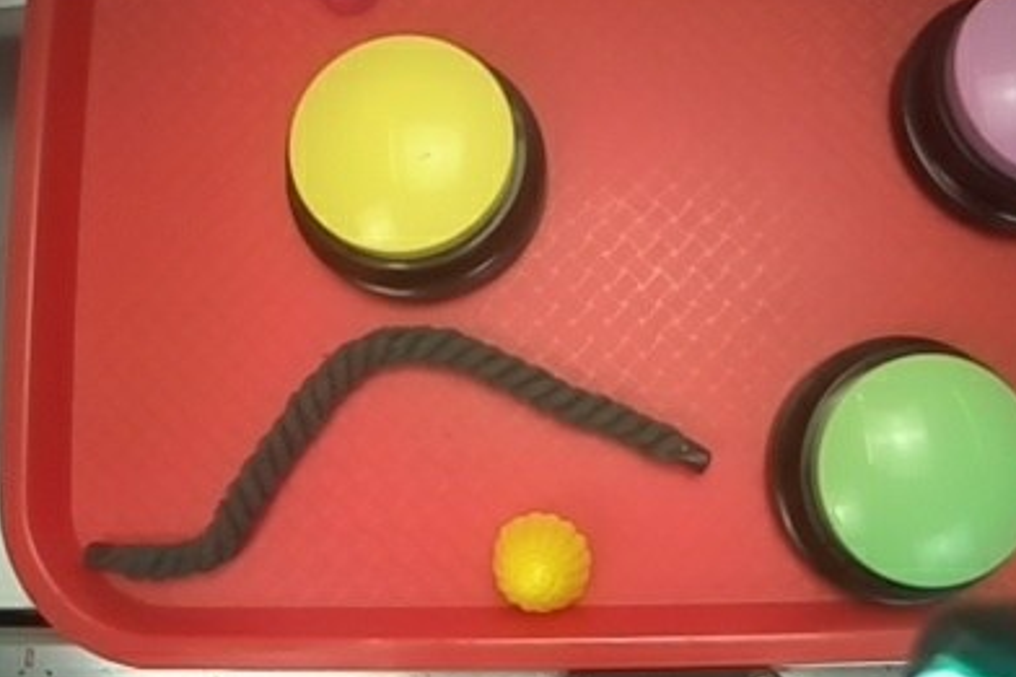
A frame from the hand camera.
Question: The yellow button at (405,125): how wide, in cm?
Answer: 7.0

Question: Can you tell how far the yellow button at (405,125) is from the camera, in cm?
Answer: 25.6

